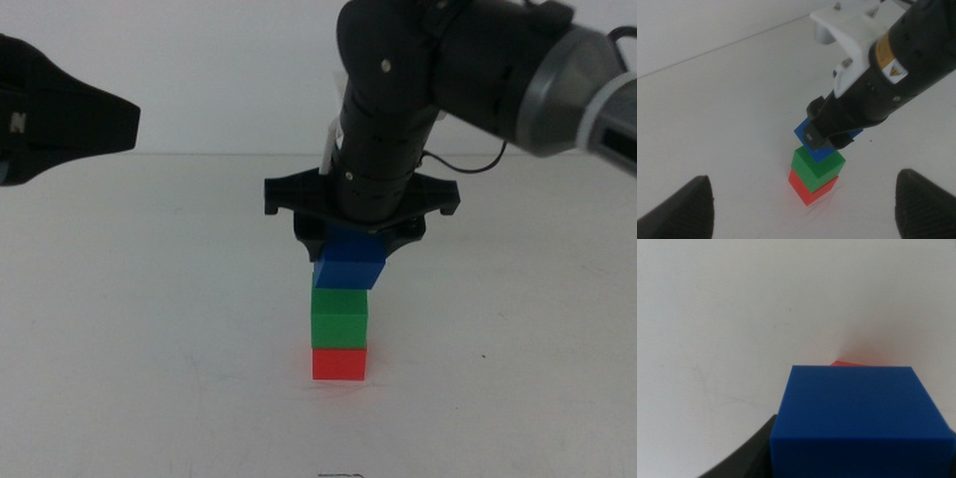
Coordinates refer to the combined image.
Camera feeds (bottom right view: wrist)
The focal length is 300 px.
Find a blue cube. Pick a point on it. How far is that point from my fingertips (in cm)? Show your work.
Where the fingertips would meet: at (853, 437), depth ≈ 11.9 cm
Blue cube: at (861, 415), depth ≈ 11.3 cm
Ahead = object depth − fingertip depth = 11.3 − 11.9 = -0.6 cm
Right of the fingertips ≈ 0.2 cm
Down from the fingertips ≈ -1.0 cm
Straight-line distance = √(ahead² + right² + down²) = √((-0.6)² + 0.2² + (-1.0)²) = 1.2 cm
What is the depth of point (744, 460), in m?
0.08
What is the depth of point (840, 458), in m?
0.10
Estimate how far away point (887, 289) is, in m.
0.23
